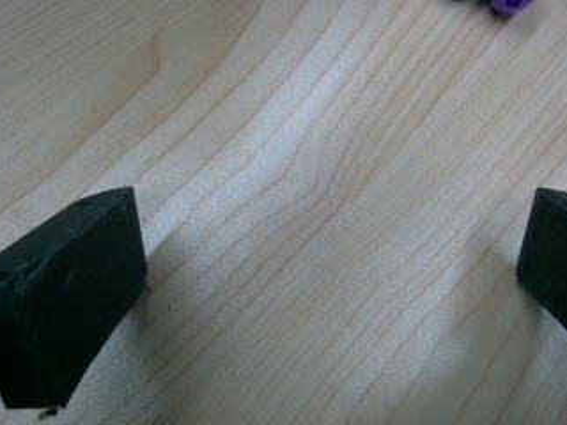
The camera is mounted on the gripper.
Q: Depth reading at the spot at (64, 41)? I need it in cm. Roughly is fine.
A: 13
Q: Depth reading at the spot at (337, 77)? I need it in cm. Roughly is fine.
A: 12
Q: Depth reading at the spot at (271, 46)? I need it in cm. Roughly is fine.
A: 12
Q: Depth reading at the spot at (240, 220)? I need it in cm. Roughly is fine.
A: 10
